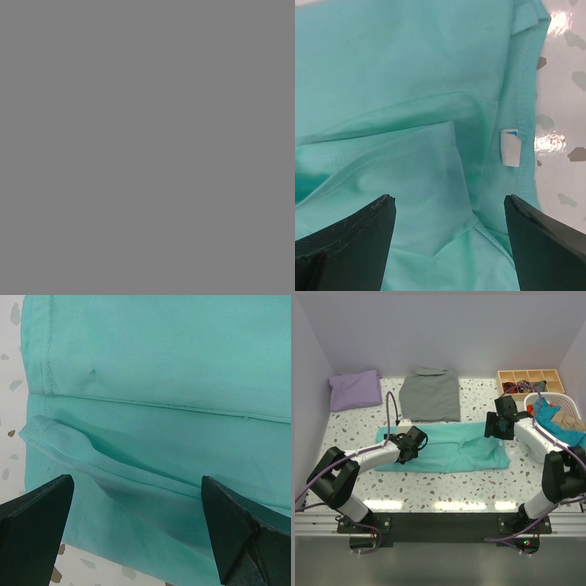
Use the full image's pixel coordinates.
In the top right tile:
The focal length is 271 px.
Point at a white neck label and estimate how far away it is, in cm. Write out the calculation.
Pixel: (509, 148)
Edge pixels: (510, 128), (510, 166)
Span in pixels = 166 - 128 = 38 px
True span ~ 2.9 cm
Distance from the camera = focal length * true span / span in pixels = 271 * 2.9 / 38 = 20.7 cm
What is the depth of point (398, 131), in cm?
19.8
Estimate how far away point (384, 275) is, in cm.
23.8
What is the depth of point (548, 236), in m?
0.087
